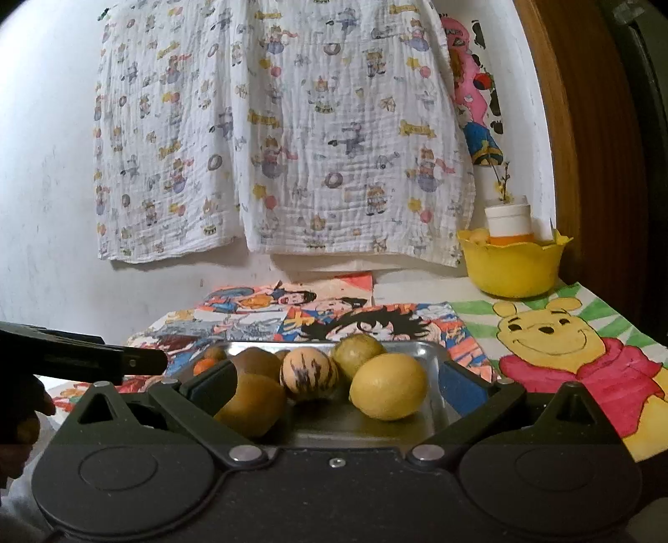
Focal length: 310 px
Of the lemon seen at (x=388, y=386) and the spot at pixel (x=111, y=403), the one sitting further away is the lemon seen at (x=388, y=386).
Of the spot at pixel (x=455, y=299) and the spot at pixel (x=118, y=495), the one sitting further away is the spot at pixel (x=455, y=299).
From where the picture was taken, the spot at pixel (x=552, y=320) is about 36.5 cm away.
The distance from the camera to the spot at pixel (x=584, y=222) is 41.8 cm.
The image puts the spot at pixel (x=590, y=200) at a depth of 40.3 cm.
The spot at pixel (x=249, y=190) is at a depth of 56.5 cm.
